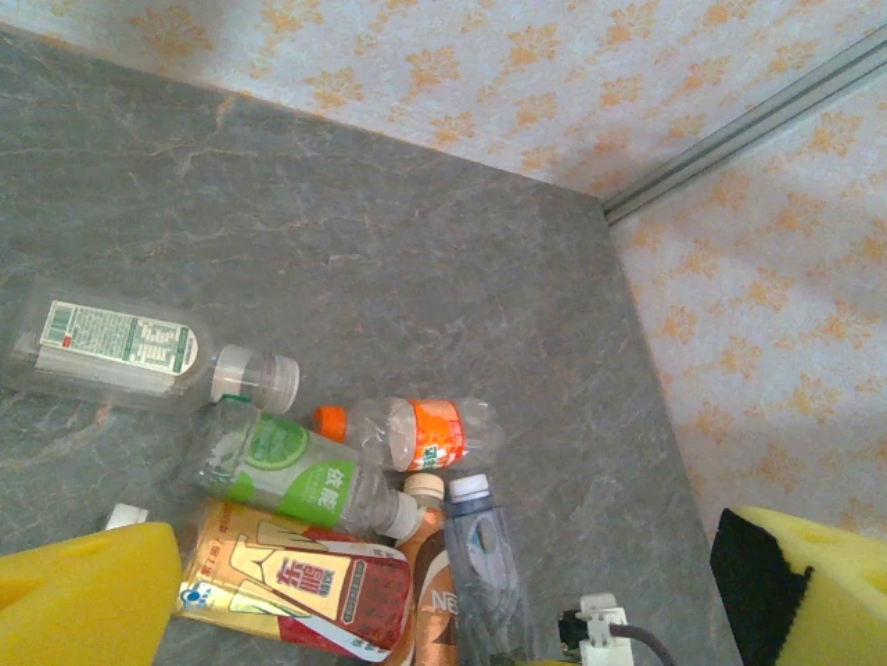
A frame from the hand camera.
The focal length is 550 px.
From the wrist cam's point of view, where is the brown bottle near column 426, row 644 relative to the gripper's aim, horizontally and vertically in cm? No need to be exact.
1 left, 26 down
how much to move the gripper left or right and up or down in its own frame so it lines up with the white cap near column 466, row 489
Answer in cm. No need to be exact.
2 right, 24 down
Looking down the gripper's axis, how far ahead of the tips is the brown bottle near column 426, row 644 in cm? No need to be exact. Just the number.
16
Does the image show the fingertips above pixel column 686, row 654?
yes
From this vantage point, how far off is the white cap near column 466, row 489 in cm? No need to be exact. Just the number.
45
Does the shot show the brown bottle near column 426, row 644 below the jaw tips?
yes
